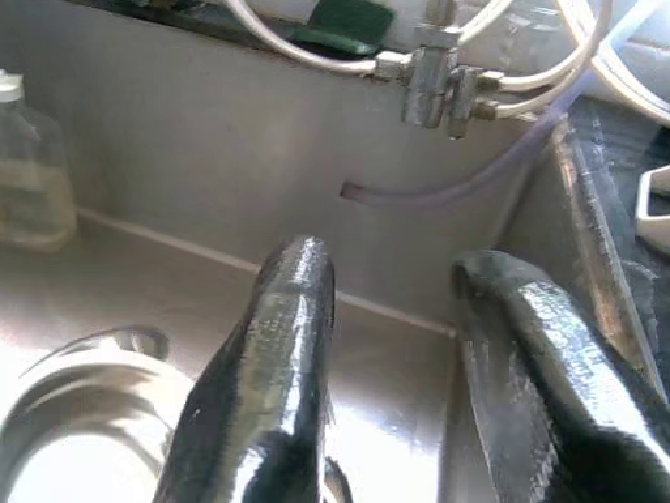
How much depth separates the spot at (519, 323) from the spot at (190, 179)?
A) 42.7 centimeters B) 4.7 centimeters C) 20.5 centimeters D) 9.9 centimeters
A
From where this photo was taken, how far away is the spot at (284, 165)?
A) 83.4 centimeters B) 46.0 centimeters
B
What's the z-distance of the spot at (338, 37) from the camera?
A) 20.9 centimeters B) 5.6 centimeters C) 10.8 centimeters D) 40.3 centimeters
D
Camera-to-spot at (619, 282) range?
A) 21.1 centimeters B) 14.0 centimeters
A
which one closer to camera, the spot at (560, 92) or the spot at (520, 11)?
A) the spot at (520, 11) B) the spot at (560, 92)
B
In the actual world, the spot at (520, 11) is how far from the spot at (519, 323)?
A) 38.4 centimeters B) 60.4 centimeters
A
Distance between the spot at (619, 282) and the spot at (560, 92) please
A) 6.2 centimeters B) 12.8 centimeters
B
